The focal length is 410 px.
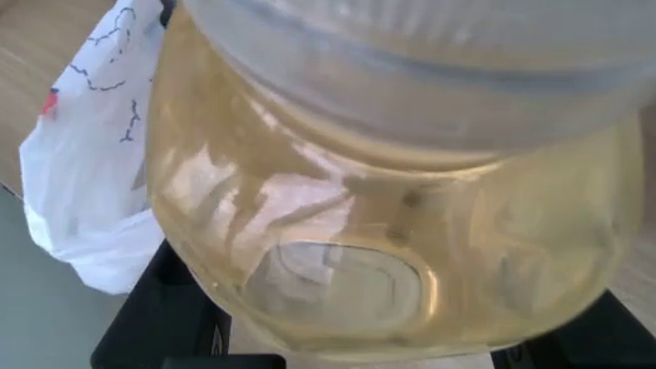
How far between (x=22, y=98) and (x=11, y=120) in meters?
0.033

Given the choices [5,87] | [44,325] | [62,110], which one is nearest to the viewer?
[62,110]

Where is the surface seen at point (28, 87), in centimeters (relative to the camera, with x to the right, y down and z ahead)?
(-38.4, -12.5, 50.4)

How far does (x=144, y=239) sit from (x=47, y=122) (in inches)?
4.88

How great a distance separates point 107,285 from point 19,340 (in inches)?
39.59

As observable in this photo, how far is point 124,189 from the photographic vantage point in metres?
0.393

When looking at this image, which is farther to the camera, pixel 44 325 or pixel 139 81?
pixel 44 325

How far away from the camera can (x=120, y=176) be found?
391 mm

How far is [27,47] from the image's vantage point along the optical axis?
54.2 centimetres

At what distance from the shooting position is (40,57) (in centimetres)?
52.8

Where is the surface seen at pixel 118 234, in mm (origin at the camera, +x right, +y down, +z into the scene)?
(-159, 38, 306)

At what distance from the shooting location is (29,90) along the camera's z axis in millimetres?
502

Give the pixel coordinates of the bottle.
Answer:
(397, 217)

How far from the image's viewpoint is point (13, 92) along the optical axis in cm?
50.4

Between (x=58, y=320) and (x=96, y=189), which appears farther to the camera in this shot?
(x=58, y=320)

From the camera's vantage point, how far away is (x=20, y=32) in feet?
1.837

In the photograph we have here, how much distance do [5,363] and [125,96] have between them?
1.071 metres

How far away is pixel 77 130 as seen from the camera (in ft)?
1.126
